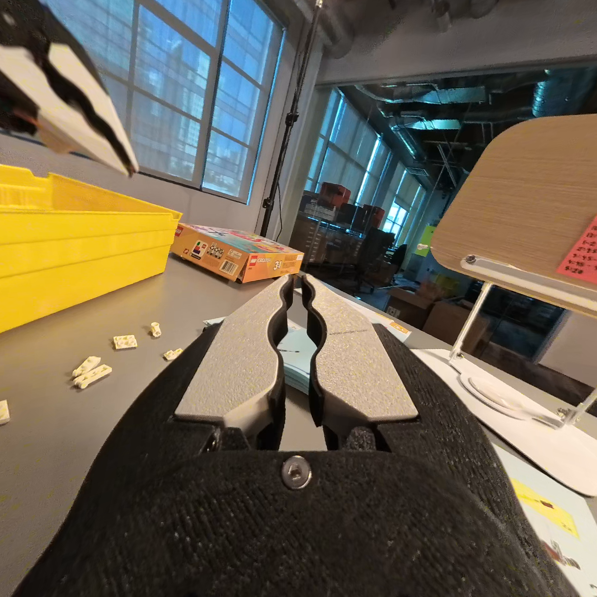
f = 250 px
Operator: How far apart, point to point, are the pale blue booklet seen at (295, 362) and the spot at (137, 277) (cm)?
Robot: 25.8 centimeters
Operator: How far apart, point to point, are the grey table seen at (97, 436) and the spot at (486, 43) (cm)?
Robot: 339.6 centimeters
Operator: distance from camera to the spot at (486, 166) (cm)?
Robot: 37.6 centimeters
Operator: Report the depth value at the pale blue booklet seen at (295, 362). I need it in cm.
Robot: 25.7 centimeters
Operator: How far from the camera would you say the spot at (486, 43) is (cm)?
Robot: 209.2 centimeters
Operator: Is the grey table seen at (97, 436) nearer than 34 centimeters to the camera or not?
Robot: Yes
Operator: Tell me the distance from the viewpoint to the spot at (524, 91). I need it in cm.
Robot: 293.2 centimeters
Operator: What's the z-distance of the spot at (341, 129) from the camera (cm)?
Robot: 440.0 centimeters
